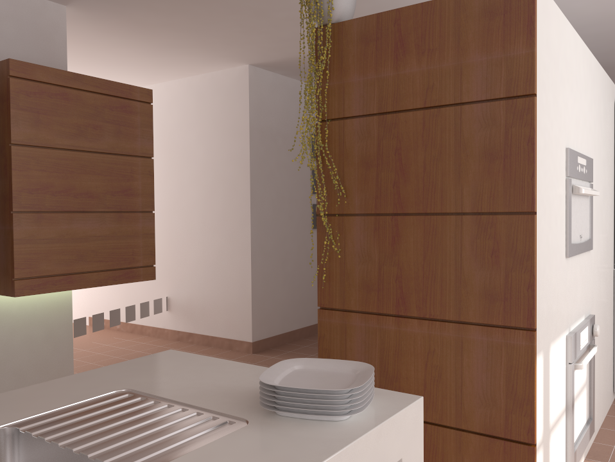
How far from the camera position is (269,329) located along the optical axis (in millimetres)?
5159

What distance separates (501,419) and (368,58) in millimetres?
1460

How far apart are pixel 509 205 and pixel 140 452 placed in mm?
1483

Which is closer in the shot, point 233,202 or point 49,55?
point 49,55

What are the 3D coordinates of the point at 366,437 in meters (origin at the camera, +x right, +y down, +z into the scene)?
(0.11, 0.38, 1.05)

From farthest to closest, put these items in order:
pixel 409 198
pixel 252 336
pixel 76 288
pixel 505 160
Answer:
1. pixel 252 336
2. pixel 76 288
3. pixel 409 198
4. pixel 505 160

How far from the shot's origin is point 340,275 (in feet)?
7.84

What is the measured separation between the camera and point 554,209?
86.1 inches

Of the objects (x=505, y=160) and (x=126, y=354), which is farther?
(x=126, y=354)

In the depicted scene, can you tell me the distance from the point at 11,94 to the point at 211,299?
109 inches

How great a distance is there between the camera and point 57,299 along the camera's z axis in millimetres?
3469

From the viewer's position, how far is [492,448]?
2.05 meters

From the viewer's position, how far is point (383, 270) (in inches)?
89.6

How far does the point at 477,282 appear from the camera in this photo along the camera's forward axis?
2058 millimetres

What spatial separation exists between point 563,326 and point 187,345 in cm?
374

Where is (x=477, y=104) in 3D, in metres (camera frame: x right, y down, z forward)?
(0.61, -0.45, 2.04)

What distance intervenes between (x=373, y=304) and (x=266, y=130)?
3.11 metres

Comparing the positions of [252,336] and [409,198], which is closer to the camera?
[409,198]

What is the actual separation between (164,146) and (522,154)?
4204 mm

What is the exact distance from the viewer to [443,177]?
6.96 feet

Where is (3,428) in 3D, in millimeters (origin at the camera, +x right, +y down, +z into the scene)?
(-591, 385, 1110)

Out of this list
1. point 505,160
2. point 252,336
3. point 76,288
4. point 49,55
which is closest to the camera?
point 505,160

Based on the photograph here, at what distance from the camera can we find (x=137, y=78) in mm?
5335
